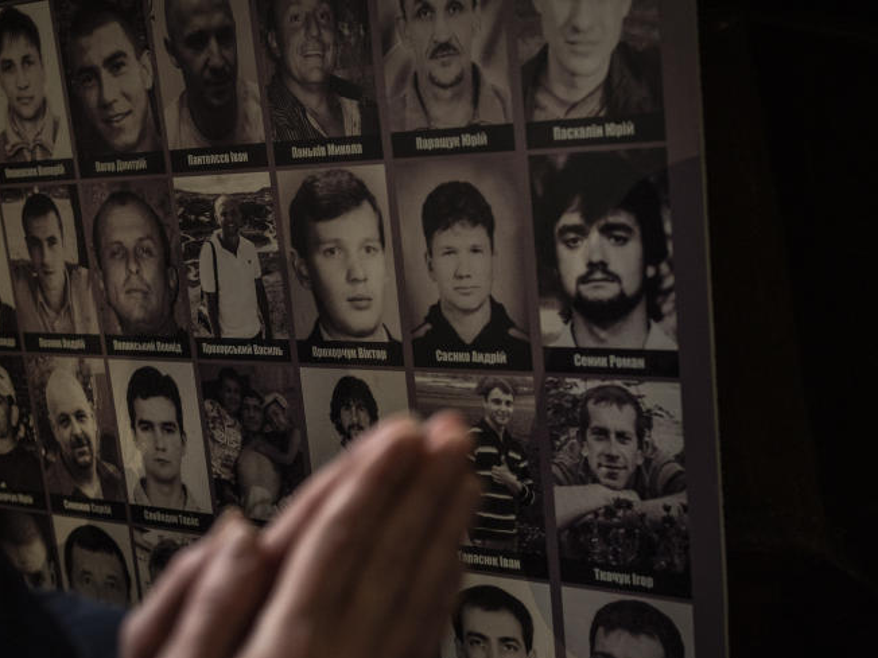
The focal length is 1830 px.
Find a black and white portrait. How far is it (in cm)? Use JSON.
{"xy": [465, 261], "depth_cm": 116.1}
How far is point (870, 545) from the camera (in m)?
1.241
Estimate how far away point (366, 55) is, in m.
1.153
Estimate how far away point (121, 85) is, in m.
1.270
